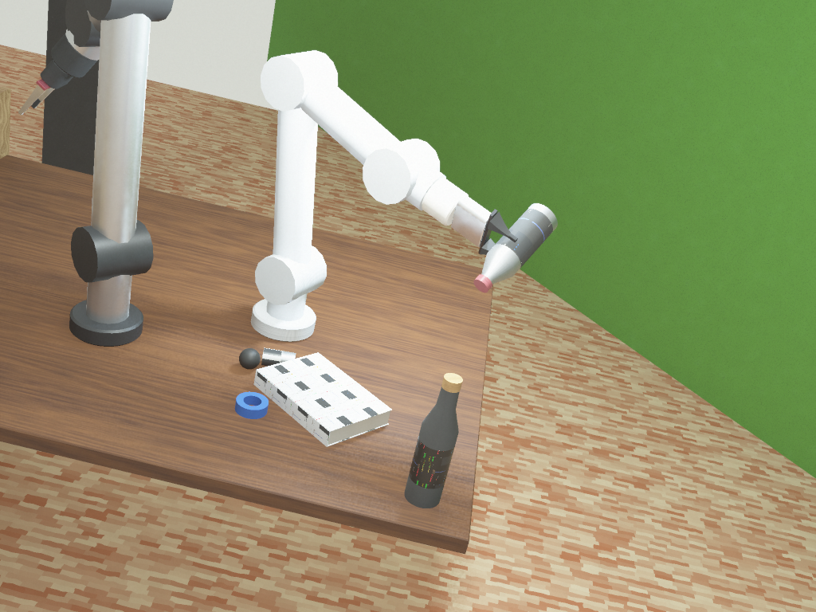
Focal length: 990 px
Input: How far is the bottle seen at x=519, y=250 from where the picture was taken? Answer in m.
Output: It's 1.68 m away.
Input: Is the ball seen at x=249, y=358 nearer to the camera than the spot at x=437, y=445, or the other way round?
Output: It looks like the spot at x=437, y=445 is nearer.
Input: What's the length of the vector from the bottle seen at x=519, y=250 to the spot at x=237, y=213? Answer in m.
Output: 1.03 m
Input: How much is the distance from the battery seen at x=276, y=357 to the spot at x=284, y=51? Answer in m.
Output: Around 4.77 m.
